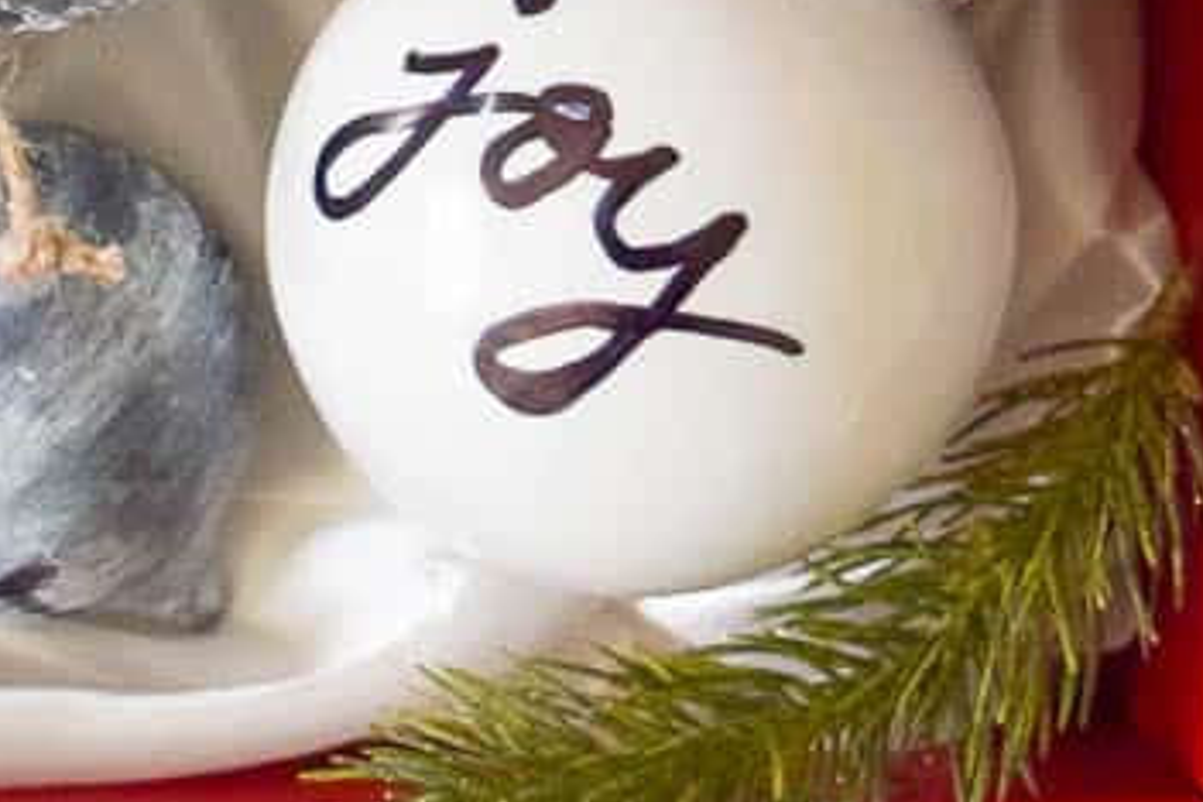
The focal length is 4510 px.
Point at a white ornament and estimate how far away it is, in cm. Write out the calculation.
Location: (639, 227)
Edge pixels: (275, 135), (999, 317)
Size in the image = sqrt((999 - 275)**2 + (317 - 135)**2) = 747 px
Real size ~ 7.9 cm
Depth = focal length * real size / size in the image = 4510 * 7.9 / 747 = 47.7 cm
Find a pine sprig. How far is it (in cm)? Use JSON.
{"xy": [810, 676], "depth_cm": 52.5}
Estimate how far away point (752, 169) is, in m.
0.471
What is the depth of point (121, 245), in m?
0.523
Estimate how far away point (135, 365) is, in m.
0.521
